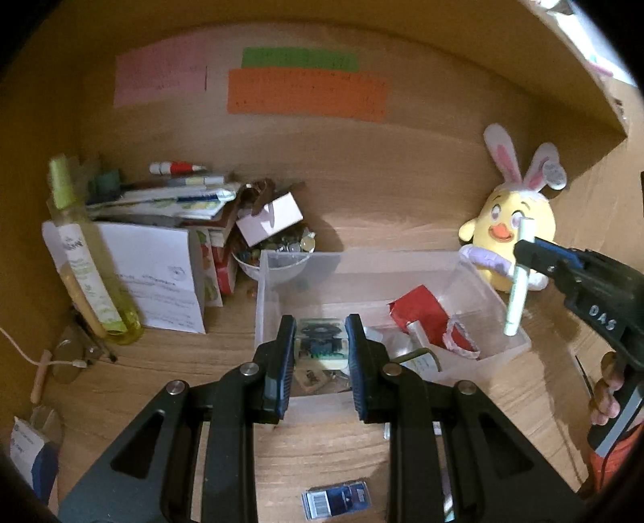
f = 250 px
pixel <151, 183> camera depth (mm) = 277
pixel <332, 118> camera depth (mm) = 283
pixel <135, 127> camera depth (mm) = 231
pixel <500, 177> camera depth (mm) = 356
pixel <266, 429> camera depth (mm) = 176
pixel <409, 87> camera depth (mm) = 263
